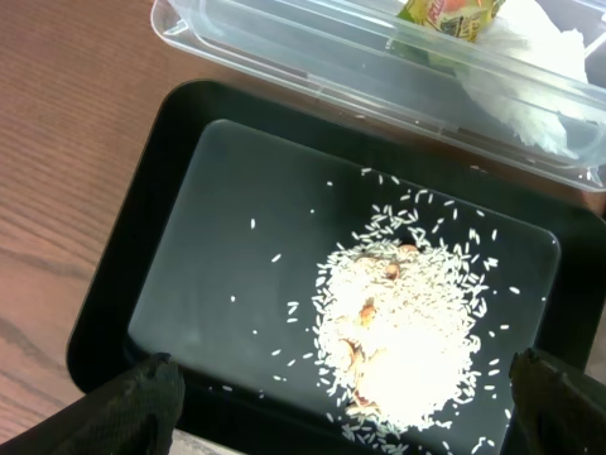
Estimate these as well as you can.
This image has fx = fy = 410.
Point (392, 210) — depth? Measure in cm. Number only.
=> 26.1
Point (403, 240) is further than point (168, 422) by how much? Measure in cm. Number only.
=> 16.1
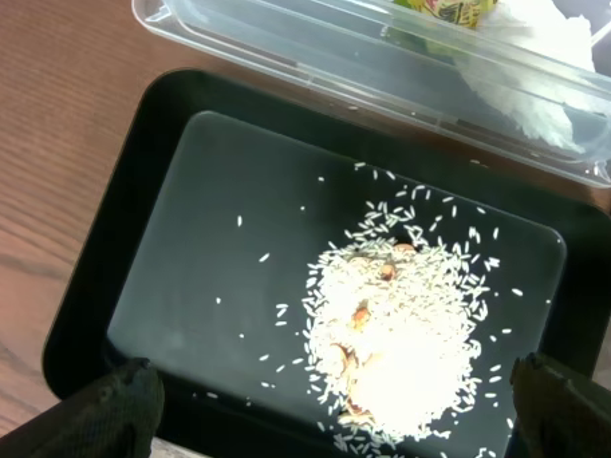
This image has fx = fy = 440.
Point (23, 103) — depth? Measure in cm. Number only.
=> 28.5
